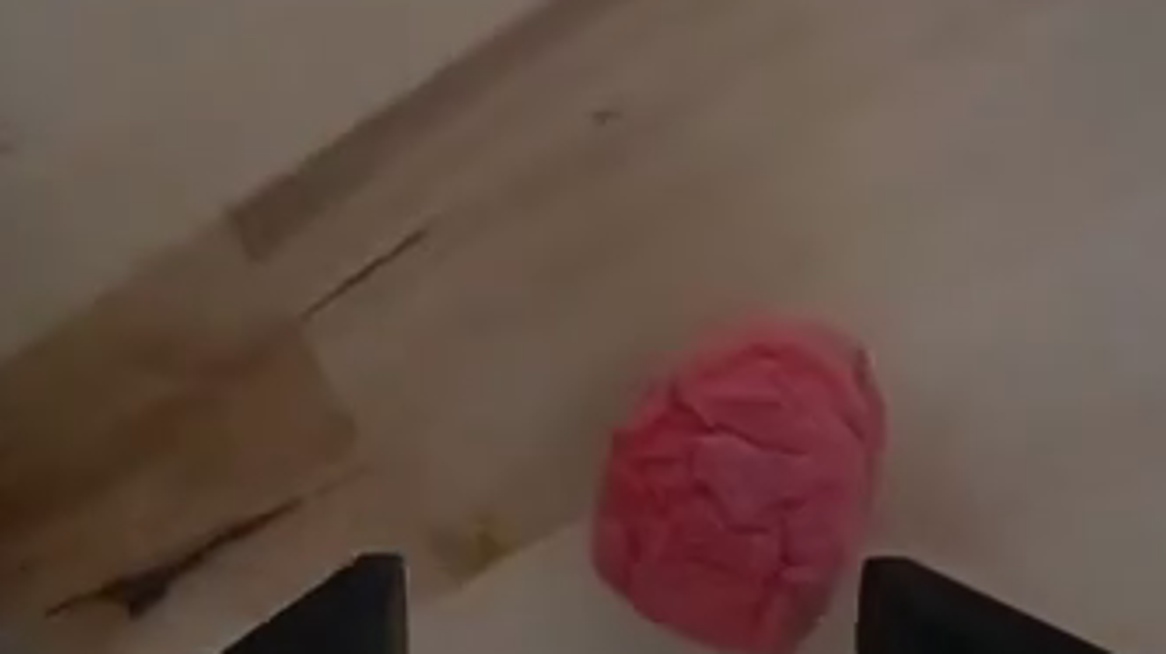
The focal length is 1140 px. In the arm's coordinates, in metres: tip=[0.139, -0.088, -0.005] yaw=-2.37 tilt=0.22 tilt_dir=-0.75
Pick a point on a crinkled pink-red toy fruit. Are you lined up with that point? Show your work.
Crinkled pink-red toy fruit: pixel (737, 487)
Where the gripper would land: (633, 617)
Error right in the image ~ 0.010 m
Error up in the image ~ 0.014 m
Image right, in the arm's axes = (cos(yaw), sin(yaw)) = (cos(-2.37), sin(-2.37)) = (-0.717, -0.697)
Image up, in the arm's axes = (-sin(yaw), cos(yaw)) = (0.697, -0.717)
Move = error right * image right + error up * image up = 0.010 * (-0.717, -0.697) + 0.014 * (0.697, -0.717) = (0.003, -0.017) m
Goal = tip + move = (0.139, -0.088) + (0.003, -0.017) = (0.142, -0.105) m
Length of the move = sqrt(0.003**2 + (-0.017)**2) = 0.017 m
Lined up (within 0.02 m)? 0.017 < 0.02, so yes
